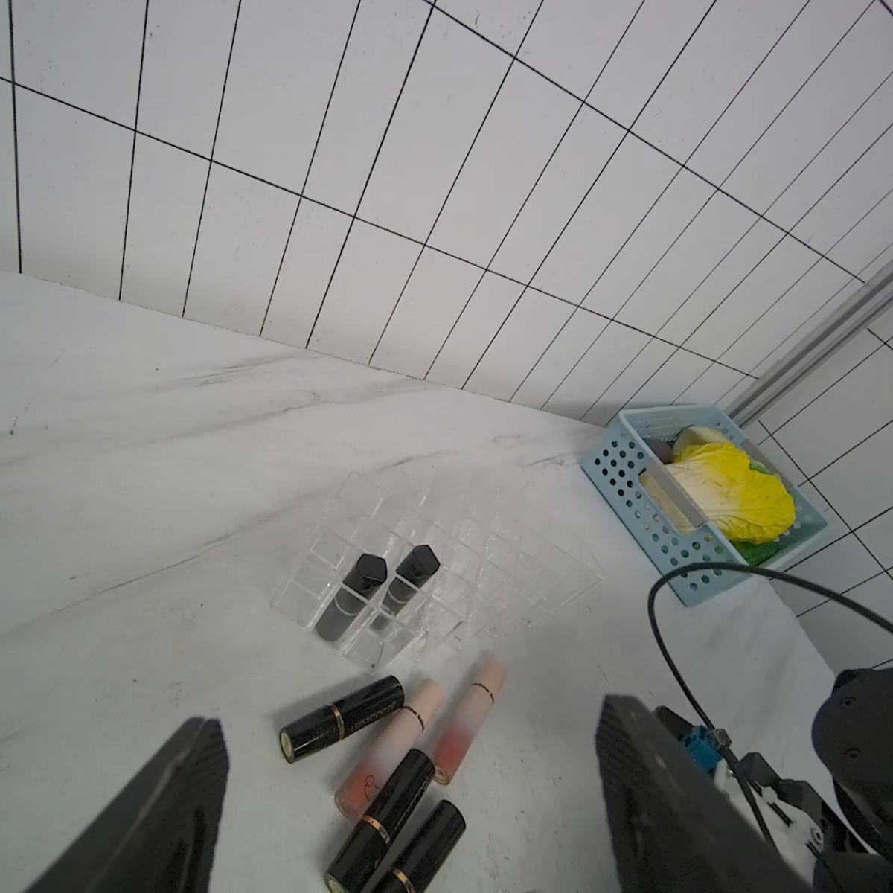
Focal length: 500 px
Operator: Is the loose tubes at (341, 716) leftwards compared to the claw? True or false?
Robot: true
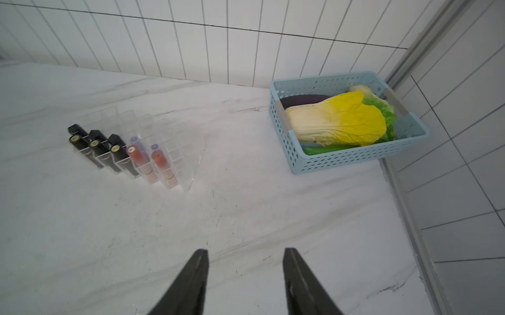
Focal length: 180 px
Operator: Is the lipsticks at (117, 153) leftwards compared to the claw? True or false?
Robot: true
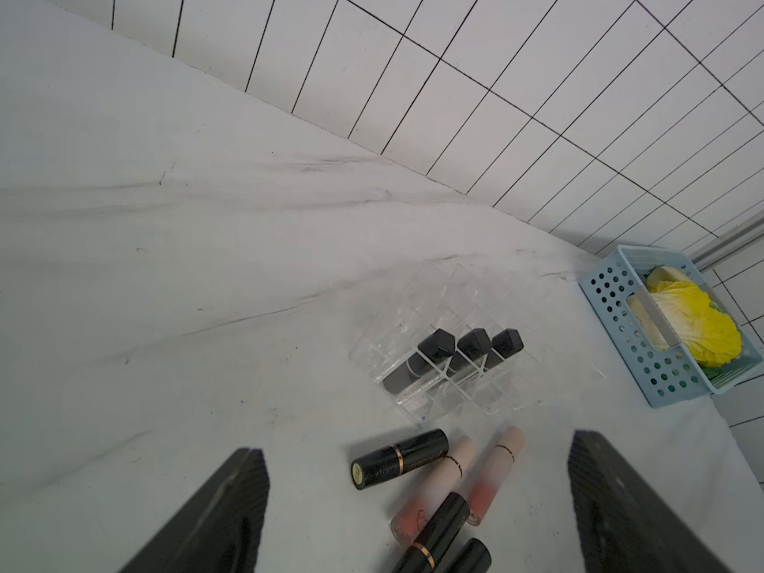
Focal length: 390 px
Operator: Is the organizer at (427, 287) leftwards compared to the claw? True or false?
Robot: false
